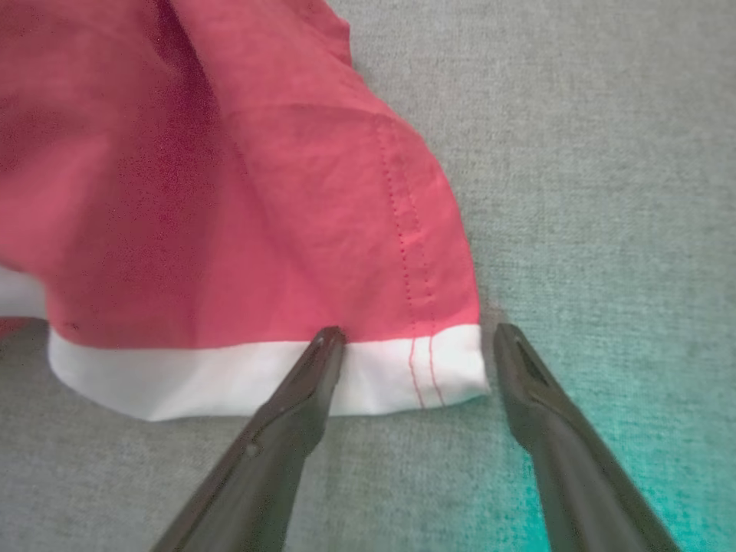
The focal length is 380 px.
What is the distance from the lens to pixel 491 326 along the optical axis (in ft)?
0.312

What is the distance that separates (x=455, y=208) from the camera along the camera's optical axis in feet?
0.335

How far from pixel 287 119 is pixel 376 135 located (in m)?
0.022

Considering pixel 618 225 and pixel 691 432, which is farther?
pixel 618 225

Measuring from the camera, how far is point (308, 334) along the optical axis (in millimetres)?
106

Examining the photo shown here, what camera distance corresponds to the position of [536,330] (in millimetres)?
92

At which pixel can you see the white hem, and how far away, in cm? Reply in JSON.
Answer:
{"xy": [381, 376], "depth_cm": 9.3}

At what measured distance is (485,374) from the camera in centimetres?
8.5

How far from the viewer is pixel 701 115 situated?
10.9 cm

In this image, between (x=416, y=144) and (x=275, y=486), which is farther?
(x=416, y=144)

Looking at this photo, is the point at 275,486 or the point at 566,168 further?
the point at 566,168

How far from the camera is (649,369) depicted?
0.082m

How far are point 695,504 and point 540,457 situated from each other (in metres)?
0.041

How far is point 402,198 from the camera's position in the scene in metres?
0.100

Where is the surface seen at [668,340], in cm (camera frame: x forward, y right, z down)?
(8.4, 7.4, 1.6)

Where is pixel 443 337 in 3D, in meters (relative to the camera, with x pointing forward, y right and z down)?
(0.089, 0.018, 0.015)

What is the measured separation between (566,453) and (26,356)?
159 millimetres

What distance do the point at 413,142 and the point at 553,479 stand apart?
8.8 centimetres
